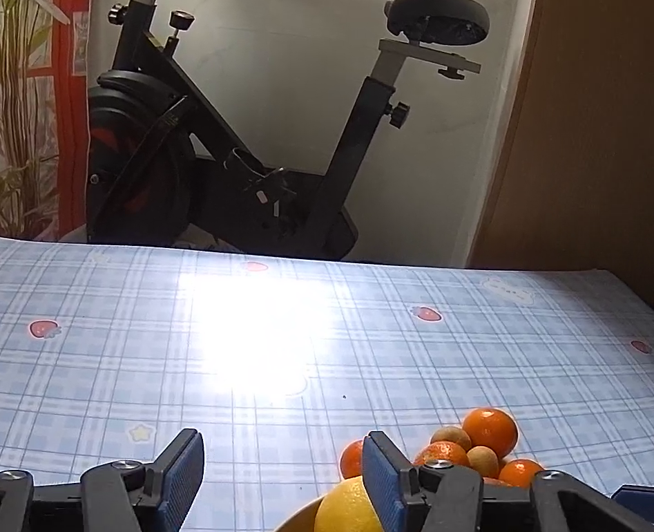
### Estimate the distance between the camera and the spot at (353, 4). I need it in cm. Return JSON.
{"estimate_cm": 117.3}

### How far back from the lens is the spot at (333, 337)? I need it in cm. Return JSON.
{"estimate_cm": 43.5}

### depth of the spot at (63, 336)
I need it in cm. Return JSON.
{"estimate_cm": 37.3}

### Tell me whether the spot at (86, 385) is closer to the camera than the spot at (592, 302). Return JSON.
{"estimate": true}

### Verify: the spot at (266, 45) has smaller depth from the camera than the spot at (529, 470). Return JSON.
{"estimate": false}

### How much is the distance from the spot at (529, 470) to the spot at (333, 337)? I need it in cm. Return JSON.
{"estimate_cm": 20.3}

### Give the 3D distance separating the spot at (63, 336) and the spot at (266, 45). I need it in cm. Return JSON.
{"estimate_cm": 110.6}

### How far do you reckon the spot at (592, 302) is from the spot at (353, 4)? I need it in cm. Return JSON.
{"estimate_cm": 94.8}

